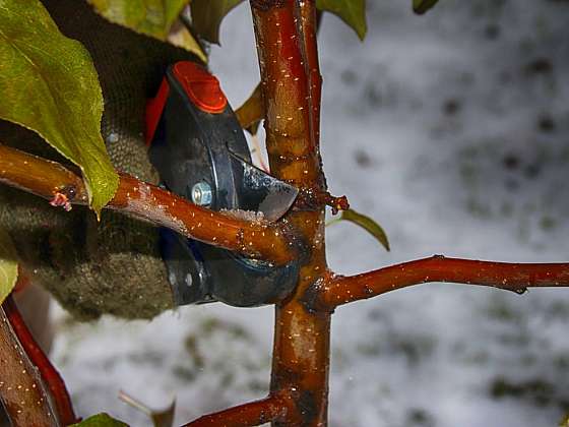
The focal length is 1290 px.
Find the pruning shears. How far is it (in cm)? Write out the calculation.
Pixel: (213, 185)
Opposite edges: (179, 63), (242, 305)
Size in pixels = √((242 - 179)² + (305 - 63)²) = 250 px
Real size ≈ 9.3 cm
Depth = focal length × real size / size in pixels = 1290 × 9.3 / 250 = 48.0 cm
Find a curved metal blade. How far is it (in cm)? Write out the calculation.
Pixel: (263, 190)
Opposite edges: (231, 156), (286, 210)
Size in pixels = √((286 - 231)² + (210 - 156)²) = 77 px
Real size ≈ 2.7 cm
Depth = focal length × real size / size in pixels = 1290 × 2.7 / 77 = 45.2 cm
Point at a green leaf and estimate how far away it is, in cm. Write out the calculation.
Pixel: (365, 226)
Opposite edges: (341, 211), (388, 240)
Size in pixels = √((388 - 341)² + (240 - 211)²) = 55 px
Real size ≈ 2.4 cm
Depth = focal length × real size / size in pixels = 1290 × 2.4 / 55 = 56.3 cm
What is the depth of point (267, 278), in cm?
45.5
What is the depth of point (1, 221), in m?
0.514
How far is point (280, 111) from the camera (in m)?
0.446
